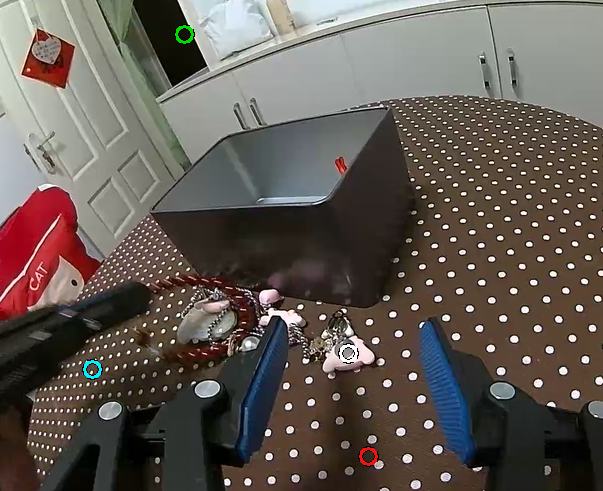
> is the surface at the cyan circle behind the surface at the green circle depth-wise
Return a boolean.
False
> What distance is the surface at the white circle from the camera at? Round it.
Around 15 cm.
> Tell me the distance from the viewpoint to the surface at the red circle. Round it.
Around 11 cm.
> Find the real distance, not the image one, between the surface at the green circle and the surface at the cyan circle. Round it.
Around 213 cm.
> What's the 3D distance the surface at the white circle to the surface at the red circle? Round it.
Around 5 cm.
